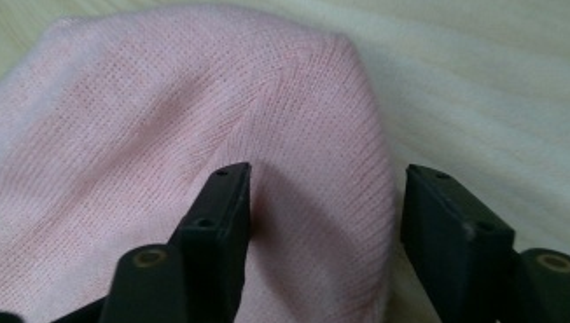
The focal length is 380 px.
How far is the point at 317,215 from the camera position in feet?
0.301

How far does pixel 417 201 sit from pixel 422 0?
0.252 ft

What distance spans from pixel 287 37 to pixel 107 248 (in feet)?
0.281

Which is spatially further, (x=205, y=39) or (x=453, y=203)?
(x=205, y=39)

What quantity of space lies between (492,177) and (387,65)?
4.9cm

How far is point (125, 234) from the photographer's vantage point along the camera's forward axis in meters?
0.119

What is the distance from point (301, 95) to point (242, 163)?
23 millimetres

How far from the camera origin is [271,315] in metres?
0.095

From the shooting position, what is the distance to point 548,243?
0.352 feet

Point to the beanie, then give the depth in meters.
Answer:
(137, 171), 0.119 meters

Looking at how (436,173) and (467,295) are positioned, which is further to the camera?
(436,173)

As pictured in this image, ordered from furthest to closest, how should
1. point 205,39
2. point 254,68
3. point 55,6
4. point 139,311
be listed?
point 55,6 → point 205,39 → point 254,68 → point 139,311

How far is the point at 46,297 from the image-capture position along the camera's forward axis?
12.5 centimetres

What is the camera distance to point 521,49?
117 millimetres

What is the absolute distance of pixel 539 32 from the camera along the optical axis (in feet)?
0.381

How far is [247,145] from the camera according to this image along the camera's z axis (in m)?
0.103

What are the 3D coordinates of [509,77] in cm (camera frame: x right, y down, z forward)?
(7.0, -2.6, 11.7)

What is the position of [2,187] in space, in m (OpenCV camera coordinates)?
(-0.094, 0.009, 0.126)
